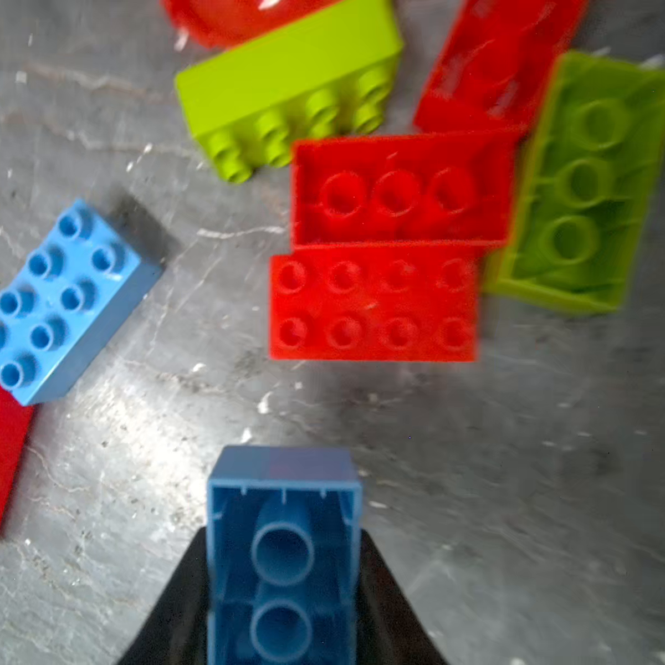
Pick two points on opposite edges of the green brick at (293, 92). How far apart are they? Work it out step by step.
Physical size ~ 6.4 cm
Endpoints: (194, 137), (402, 45)
Apparent size = sqrt((402 - 194)**2 + (137 - 45)**2) = 227 px
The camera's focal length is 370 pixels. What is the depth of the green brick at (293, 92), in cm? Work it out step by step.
Depth = focal length * physical size / apparent size = 370 * 6.4 / 227 = 10.4 cm
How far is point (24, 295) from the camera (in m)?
0.128
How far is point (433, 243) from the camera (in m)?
0.109
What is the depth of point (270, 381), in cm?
13.8
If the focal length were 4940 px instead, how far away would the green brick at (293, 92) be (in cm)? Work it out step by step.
Depth = focal length * physical size / apparent size = 4940 * 6.4 / 227 = 139.3 cm
